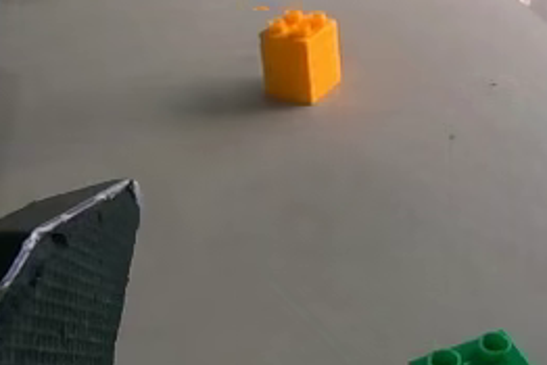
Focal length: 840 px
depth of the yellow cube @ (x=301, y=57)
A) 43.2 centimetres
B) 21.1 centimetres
A) 43.2 centimetres
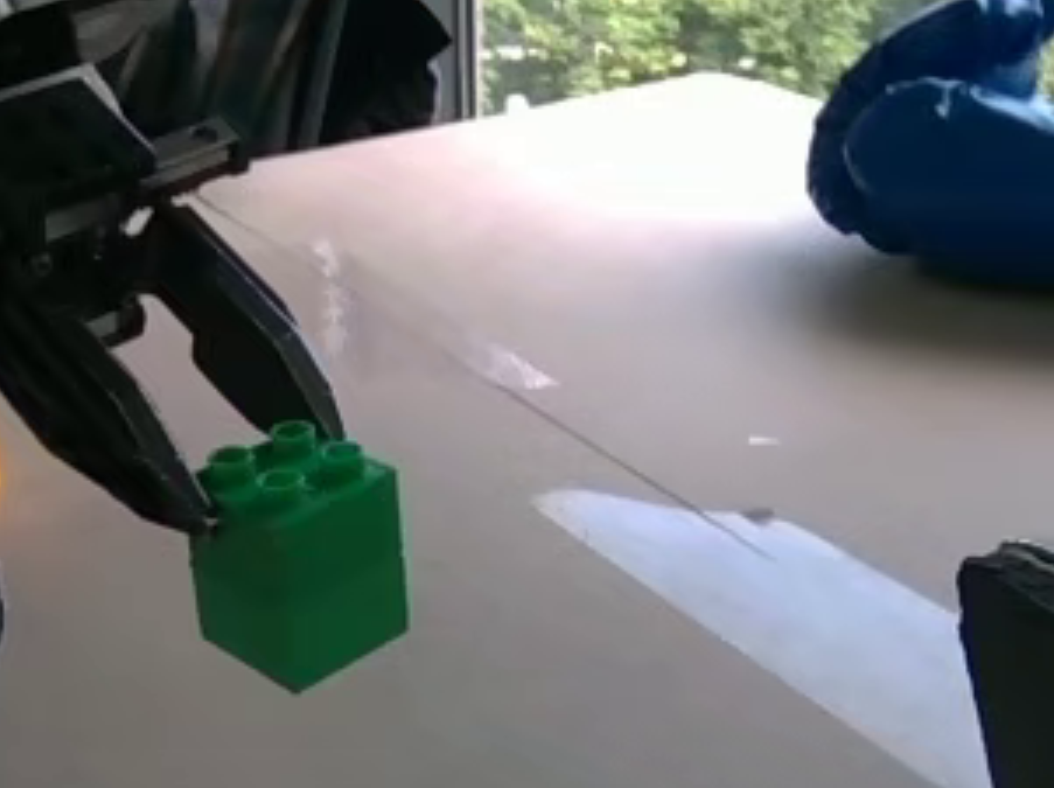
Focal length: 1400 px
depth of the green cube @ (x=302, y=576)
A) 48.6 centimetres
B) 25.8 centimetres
B) 25.8 centimetres
